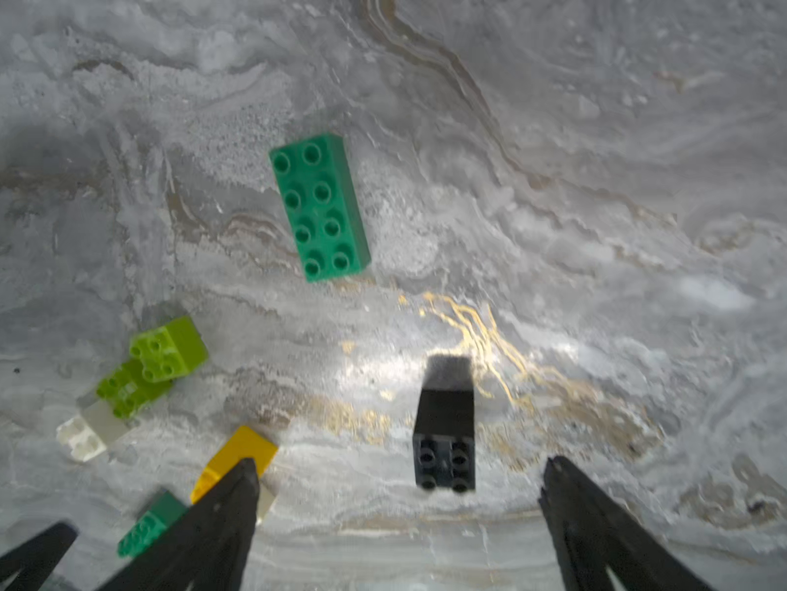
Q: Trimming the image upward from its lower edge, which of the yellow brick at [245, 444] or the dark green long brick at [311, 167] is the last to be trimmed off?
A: The dark green long brick.
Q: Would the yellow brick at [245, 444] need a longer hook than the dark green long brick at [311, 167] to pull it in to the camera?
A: Yes.
